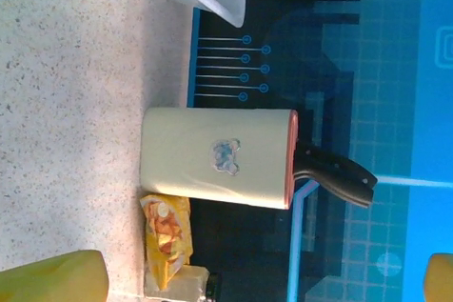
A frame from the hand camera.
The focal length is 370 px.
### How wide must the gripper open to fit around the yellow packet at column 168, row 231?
6.8 cm

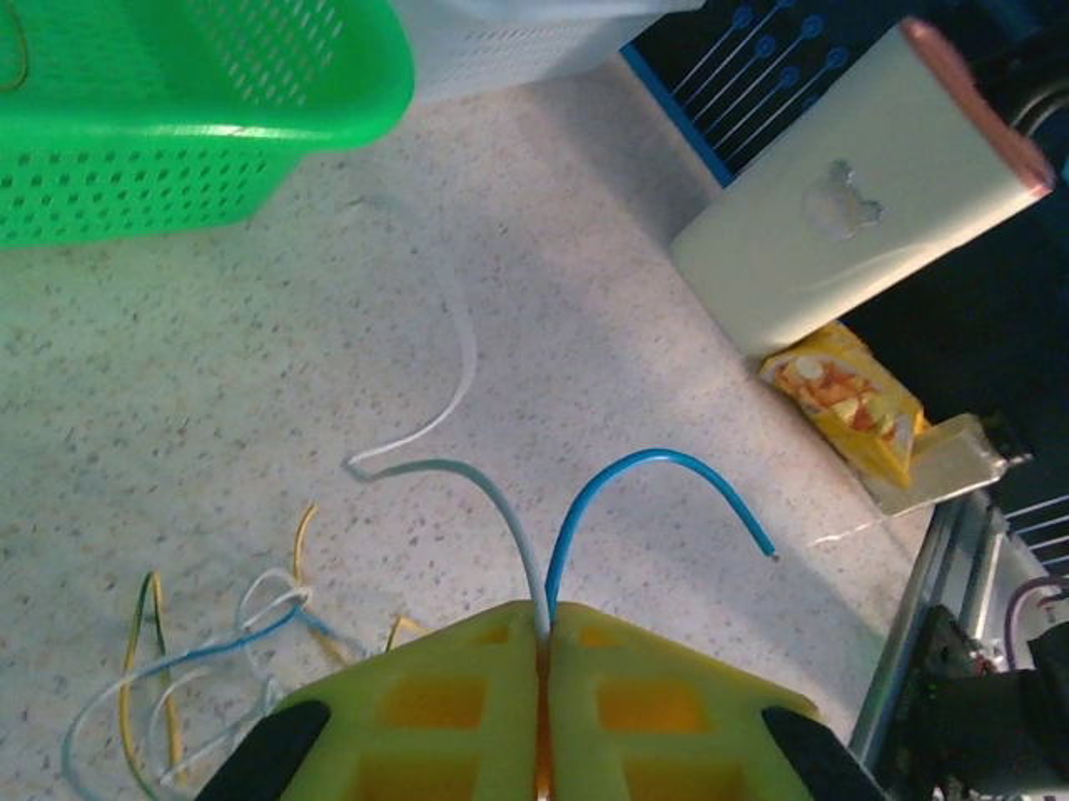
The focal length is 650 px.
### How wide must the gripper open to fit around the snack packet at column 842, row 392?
7.2 cm

